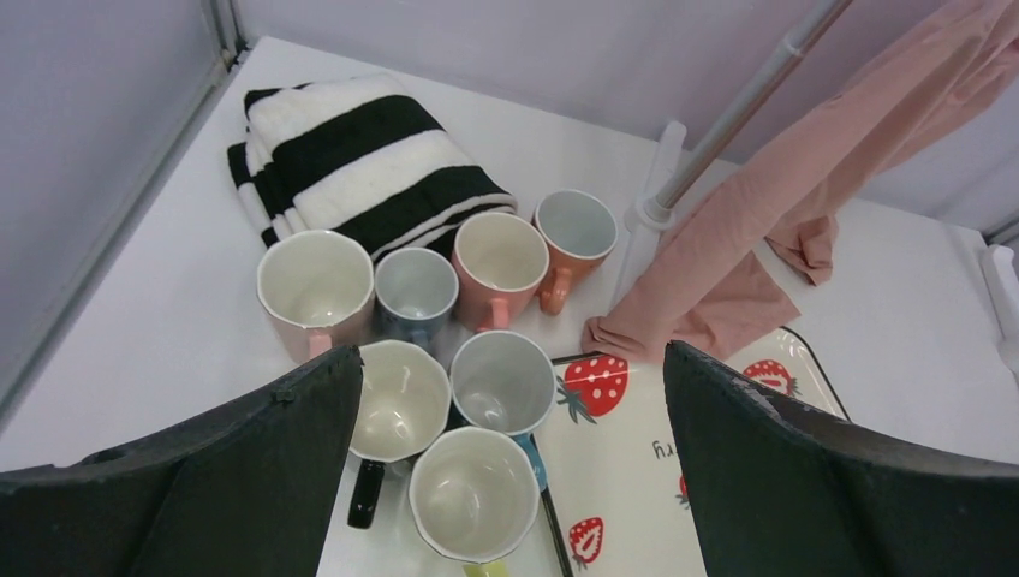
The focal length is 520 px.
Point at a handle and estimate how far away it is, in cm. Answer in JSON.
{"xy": [373, 469], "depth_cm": 33.1}
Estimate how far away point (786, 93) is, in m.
0.665
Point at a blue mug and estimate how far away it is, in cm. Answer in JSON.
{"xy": [415, 275], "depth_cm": 44.1}
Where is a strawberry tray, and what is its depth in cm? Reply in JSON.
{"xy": [617, 505], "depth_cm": 45.2}
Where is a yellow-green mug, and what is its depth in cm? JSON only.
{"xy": [476, 498], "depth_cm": 36.7}
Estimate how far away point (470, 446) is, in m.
0.347
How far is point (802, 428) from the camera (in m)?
0.085
